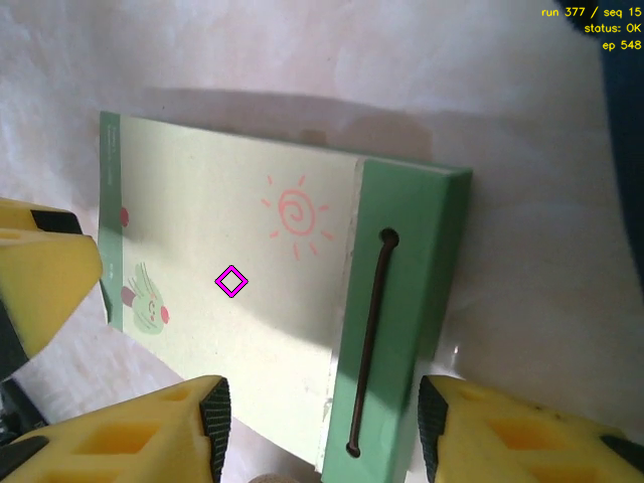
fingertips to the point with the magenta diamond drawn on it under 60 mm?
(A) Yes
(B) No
A
